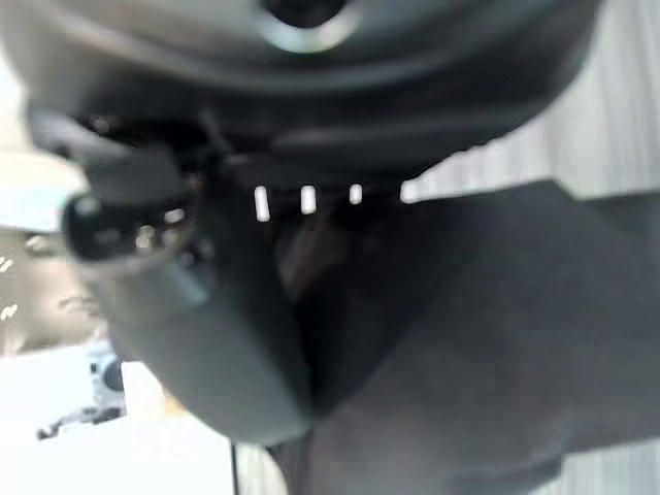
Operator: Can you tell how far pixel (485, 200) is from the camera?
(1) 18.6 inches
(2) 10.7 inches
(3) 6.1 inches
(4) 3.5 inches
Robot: (4) 3.5 inches
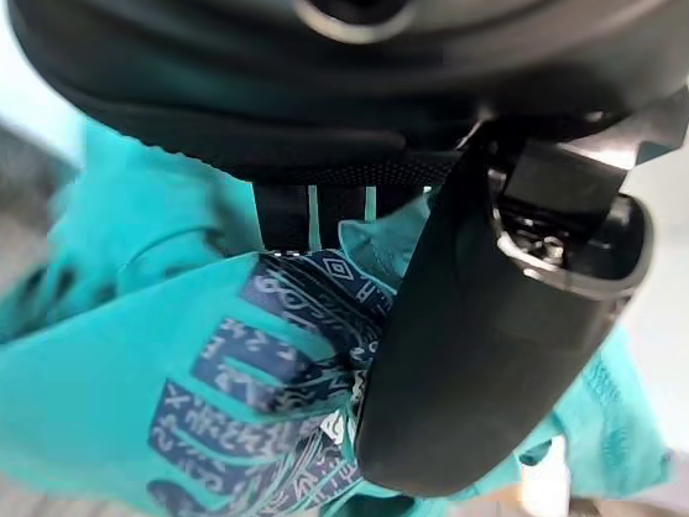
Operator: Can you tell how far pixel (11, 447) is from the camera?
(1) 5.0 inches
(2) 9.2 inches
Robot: (1) 5.0 inches
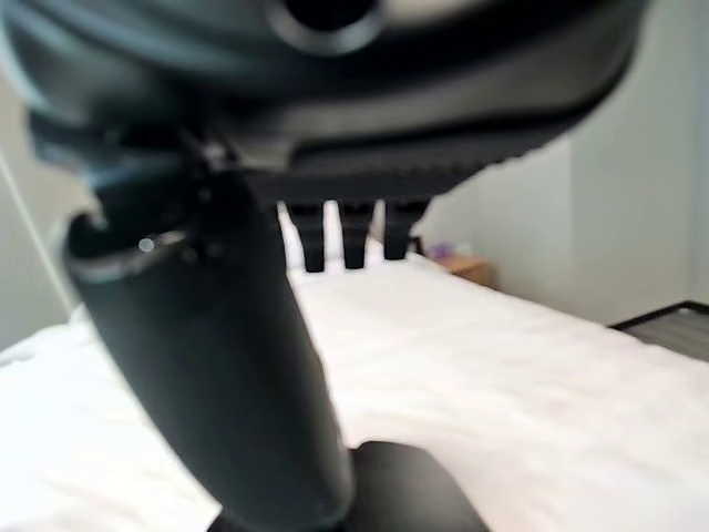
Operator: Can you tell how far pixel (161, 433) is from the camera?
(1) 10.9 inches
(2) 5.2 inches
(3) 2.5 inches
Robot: (3) 2.5 inches
